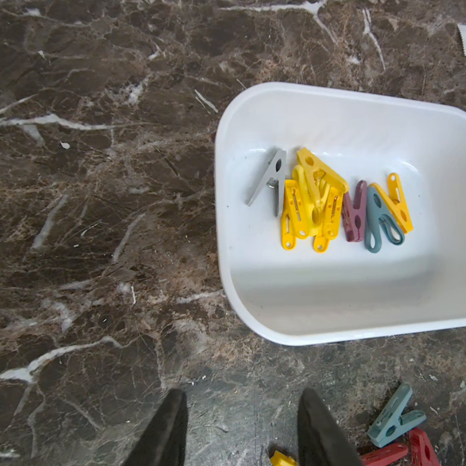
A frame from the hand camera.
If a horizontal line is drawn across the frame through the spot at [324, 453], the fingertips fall above it.
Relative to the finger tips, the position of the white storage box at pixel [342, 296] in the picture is higher.
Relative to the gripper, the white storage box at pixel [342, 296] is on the right.
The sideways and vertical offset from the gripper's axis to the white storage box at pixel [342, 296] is 9.1 cm right and 6.1 cm down.
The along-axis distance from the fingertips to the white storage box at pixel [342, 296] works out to 14.1 cm.
